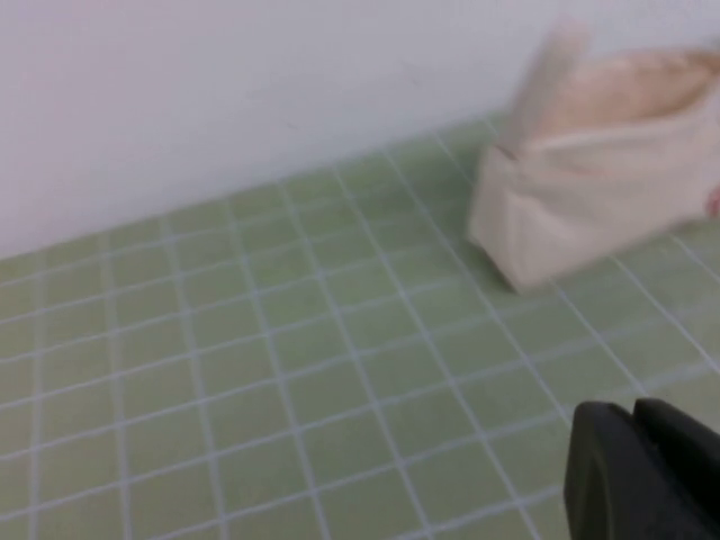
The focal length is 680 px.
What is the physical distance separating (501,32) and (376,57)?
0.381ft

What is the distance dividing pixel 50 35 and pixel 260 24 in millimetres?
146

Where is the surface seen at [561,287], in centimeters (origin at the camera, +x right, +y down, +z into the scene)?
(14.0, 0.6, 46.2)

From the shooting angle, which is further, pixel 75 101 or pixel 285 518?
pixel 75 101

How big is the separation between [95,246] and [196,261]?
0.089 meters

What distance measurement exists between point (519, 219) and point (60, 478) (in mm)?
312

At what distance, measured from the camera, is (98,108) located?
0.509 meters

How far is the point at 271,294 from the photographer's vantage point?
48.4 centimetres

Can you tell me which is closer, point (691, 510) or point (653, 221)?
point (691, 510)

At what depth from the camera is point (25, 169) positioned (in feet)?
1.695

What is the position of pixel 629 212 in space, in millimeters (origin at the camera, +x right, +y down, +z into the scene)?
(179, -44, 447)

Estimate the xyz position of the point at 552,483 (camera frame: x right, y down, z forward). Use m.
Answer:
(0.103, 0.106, 0.356)

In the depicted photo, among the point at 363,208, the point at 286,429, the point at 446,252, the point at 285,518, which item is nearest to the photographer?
the point at 285,518

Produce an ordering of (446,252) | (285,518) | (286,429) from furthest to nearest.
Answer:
(446,252), (286,429), (285,518)

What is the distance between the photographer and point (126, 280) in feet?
1.669

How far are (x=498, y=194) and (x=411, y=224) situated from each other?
11.2cm

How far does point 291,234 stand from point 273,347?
118mm

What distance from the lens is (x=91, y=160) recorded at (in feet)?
1.740

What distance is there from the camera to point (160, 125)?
0.533 metres

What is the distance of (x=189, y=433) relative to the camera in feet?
1.314

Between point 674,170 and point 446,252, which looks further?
point 446,252

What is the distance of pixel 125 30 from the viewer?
48.1 cm

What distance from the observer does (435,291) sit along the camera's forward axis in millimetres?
470
